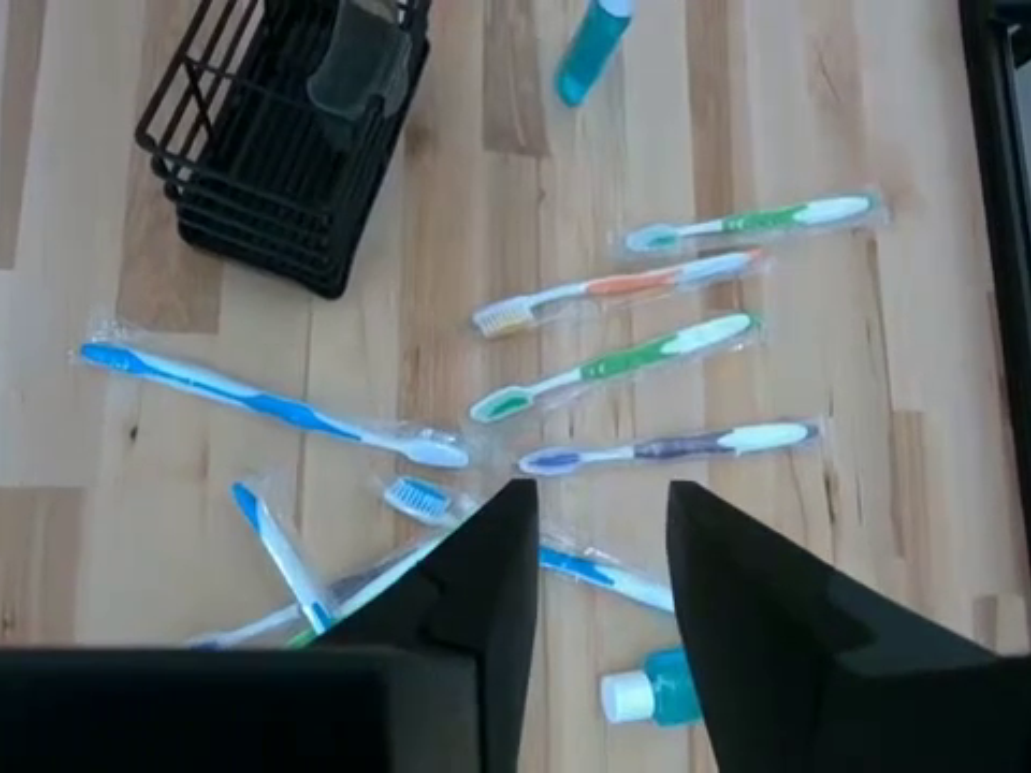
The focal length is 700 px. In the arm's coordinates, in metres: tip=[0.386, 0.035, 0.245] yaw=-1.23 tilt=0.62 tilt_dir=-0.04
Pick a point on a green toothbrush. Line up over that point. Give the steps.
Green toothbrush: at (845, 211)
Spot straight below the gripper: (423, 529)
Offset right in the image: about 0.258 m
Offset up in the image: about 0.202 m
Image right, in the arm's axes = (cos(yaw), sin(yaw)) = (cos(-1.23), sin(-1.23)) = (0.334, -0.942)
Image up, in the arm's axes = (-sin(yaw), cos(yaw)) = (0.942, 0.334)
Move = offset right * image right + offset up * image up = 0.258 * (0.334, -0.942) + 0.202 * (0.942, 0.334) = (0.276, -0.176) m
Goal = tip + move = (0.386, 0.035) + (0.276, -0.176) = (0.662, -0.141) m
Length of the move = sqrt(0.276^2 + (-0.176)^2) = 0.327 m
Lined up already (within 0.02 m)? 0.327 >= 0.02, so no
